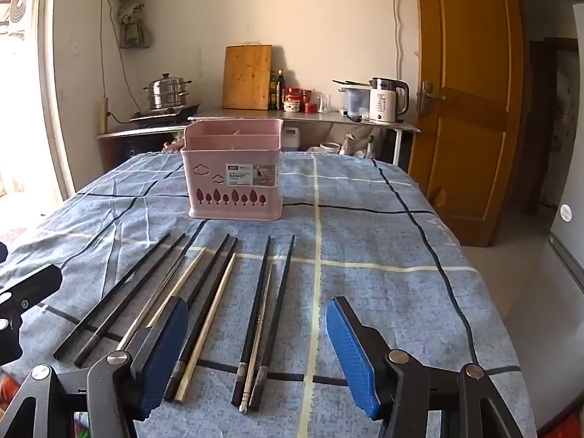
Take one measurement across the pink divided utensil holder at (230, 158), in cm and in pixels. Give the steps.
Actual size ~ 13.7 cm
Opposite edges: (184, 168), (277, 169)
Size in pixels = sqrt((277 - 184)**2 + (169 - 168)**2) = 93 px
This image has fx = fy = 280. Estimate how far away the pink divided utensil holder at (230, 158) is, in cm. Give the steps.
Distance = focal length * actual size / size in pixels = 280 * 13.7 / 93 = 41.2 cm
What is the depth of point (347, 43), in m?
1.361
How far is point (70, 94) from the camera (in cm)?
116.2
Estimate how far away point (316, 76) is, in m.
1.512
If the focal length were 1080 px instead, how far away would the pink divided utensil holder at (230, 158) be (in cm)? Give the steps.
Distance = focal length * actual size / size in pixels = 1080 * 13.7 / 93 = 159.1 cm
